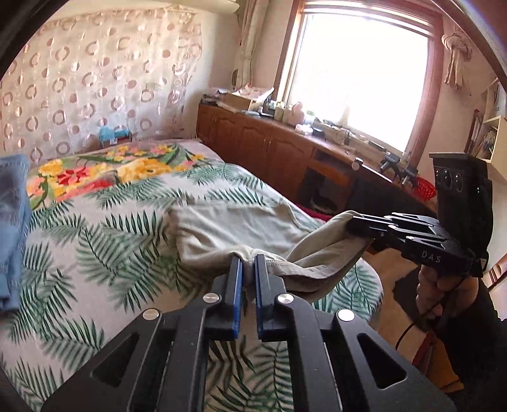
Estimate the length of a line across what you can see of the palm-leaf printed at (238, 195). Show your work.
Physical span ≈ 11.7 cm
Edges: (206, 193), (263, 197)
Span in the image = √((263 − 206)² + (197 − 193)²) = 57 px
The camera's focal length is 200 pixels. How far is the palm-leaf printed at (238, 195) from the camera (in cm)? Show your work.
Distance = focal length × physical span / span in the image = 200 × 11.7 / 57 = 41.1 cm
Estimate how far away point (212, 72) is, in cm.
178.0
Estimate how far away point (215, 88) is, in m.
1.800
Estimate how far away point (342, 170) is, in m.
1.152
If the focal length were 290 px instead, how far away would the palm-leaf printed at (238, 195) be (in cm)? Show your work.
Distance = focal length × physical span / span in the image = 290 × 11.7 / 57 = 59.5 cm
